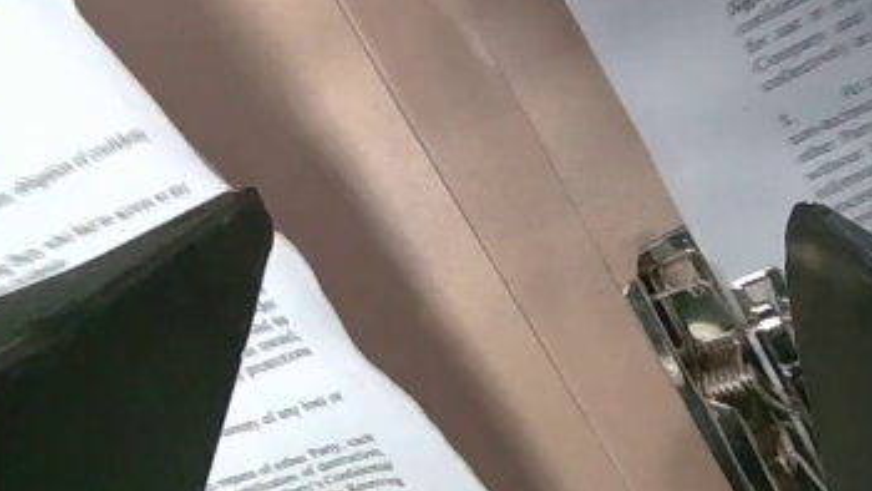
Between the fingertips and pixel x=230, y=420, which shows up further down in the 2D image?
pixel x=230, y=420
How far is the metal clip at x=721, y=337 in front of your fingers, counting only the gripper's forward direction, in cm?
1.1
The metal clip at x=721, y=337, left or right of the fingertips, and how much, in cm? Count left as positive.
-4.0
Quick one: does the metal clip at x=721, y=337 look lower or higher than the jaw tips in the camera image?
lower
